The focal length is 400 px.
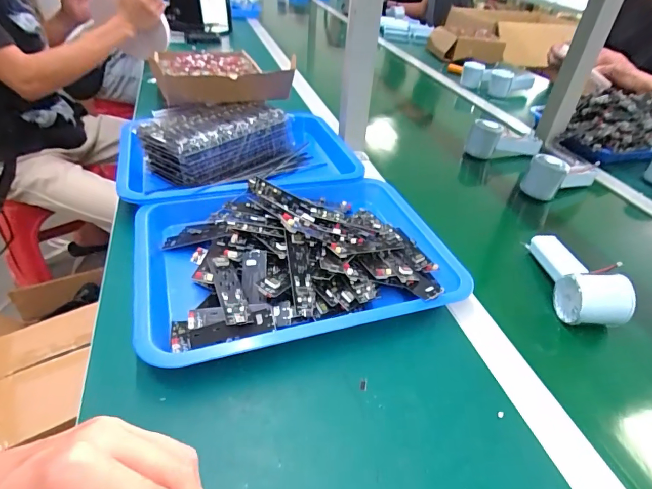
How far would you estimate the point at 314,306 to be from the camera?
388 millimetres

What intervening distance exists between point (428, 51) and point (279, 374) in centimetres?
143.5

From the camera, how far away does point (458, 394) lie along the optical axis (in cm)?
34.9

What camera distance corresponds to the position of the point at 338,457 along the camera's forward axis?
295 mm

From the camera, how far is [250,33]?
1.609 m

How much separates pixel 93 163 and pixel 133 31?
371 mm

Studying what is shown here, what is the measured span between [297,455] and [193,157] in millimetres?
392

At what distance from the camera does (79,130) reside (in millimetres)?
1171

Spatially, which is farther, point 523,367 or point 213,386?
point 523,367

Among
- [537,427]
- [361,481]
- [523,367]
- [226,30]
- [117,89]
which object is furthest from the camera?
[117,89]

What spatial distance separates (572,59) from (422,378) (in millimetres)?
714

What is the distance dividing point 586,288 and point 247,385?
0.361 m

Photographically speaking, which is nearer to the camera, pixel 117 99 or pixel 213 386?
pixel 213 386

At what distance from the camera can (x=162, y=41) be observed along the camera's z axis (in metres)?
1.010

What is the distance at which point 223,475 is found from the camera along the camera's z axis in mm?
290

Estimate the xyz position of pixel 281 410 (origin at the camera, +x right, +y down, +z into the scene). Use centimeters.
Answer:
(-3.6, 13.6, 32.6)

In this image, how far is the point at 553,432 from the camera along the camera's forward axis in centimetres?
32.3

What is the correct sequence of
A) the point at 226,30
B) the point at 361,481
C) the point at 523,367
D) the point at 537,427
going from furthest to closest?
the point at 226,30, the point at 523,367, the point at 537,427, the point at 361,481

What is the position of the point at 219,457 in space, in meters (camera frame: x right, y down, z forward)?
(-0.078, 0.158, 0.299)

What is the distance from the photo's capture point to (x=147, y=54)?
1.053m

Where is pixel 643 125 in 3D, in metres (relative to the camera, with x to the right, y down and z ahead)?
(0.636, -0.237, 0.782)

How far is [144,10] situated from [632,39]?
133.6 cm

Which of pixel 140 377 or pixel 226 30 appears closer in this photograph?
pixel 140 377
